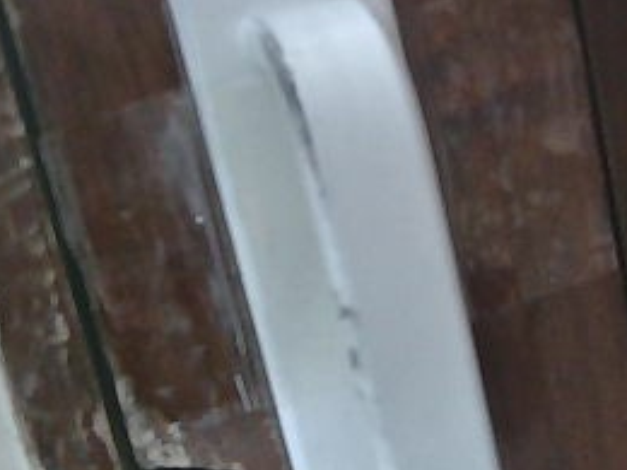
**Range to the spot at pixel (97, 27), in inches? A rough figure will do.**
It's about 6 in away.

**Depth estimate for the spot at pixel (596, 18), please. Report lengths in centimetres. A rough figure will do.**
It's roughly 17 cm from the lens.

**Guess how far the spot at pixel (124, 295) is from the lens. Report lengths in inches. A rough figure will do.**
The camera is 6 in from the spot at pixel (124, 295).

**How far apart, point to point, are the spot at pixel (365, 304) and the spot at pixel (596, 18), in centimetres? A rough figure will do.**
Just about 7 cm.

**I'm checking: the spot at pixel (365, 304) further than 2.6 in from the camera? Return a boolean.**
True

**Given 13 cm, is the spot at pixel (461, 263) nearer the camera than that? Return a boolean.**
False

